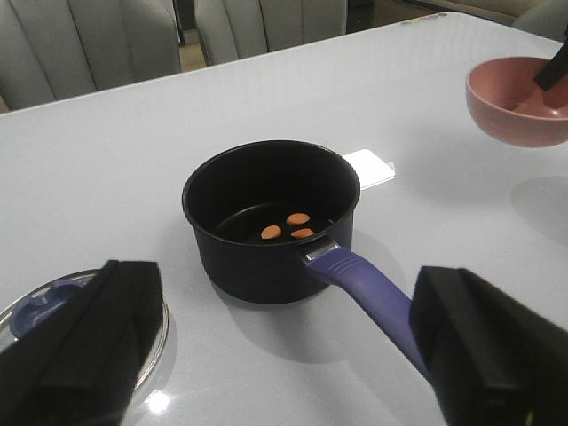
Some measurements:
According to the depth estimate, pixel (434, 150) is 60.5 cm from the camera.
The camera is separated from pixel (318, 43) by 98.7 cm.
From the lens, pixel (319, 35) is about 137.7 cm away.
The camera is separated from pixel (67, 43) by 117.5 cm.
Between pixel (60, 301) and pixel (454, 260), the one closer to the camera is pixel (60, 301).
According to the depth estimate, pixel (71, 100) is 81.2 cm from the camera.
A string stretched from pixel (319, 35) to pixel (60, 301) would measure 120.0 cm.
